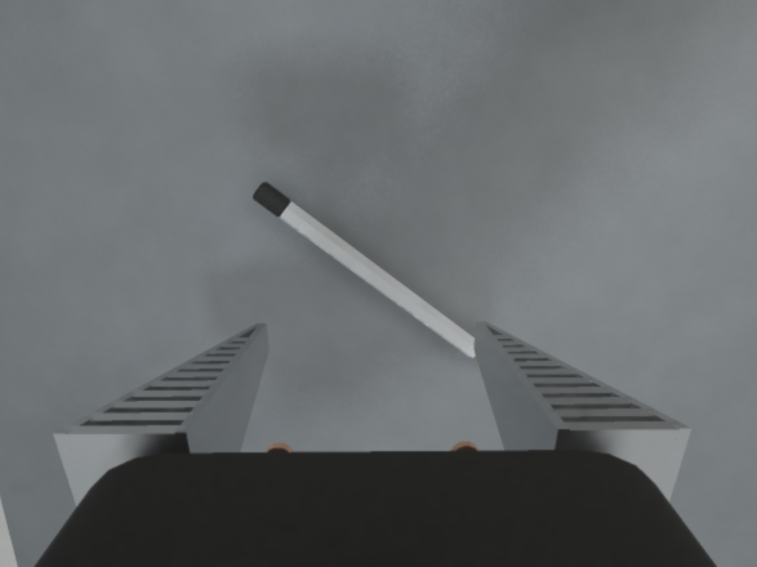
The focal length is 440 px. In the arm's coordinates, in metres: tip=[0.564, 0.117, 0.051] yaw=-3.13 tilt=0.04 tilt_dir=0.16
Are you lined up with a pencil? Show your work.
Pencil: pixel (363, 267)
Spot straight below the gripper: (374, 280)
Gap right in the image ≈ -0.005 m
Gap up in the image ≈ 0.006 m
Image right, in the arm's axes = (cos(yaw), sin(yaw)) = (cos(-3.13), sin(-3.13)) = (-1.000, -0.012)
Image up, in the arm's axes = (-sin(yaw), cos(yaw)) = (0.012, -1.000)
Move = gap right × image right + gap up × image up = -0.005 × (-1.000, -0.012) + 0.006 × (0.012, -1.000) = (0.005, -0.006) m
Target = tip + move = (0.564, 0.117) + (0.005, -0.006) = (0.569, 0.111) m
Distance to move = √(0.005² + (-0.006)²) = 0.008 m
Lined up (within 0.02 m)? 0.008 < 0.02, so yes
